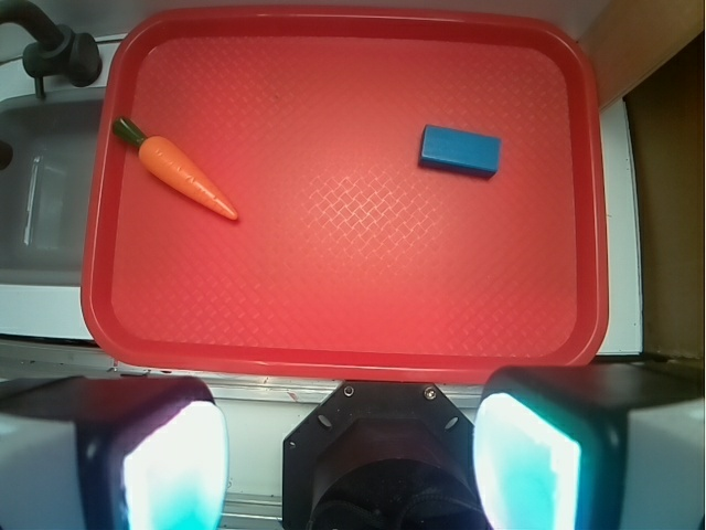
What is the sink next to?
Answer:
The left side of the red tray
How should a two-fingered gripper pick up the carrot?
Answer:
Close the fingers gently across the thick middle of its body, at right angles to its length.
What is the true 3D distance from the red tray at (353, 356) to the carrot at (184, 176), in inches?
Answer:
7.7 inches.
what's the real distance the blue block at (460, 150) to the point at (20, 94)
Report lengths in inches.
Answer:
16.2 inches.
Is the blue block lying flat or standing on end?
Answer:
Lying flat
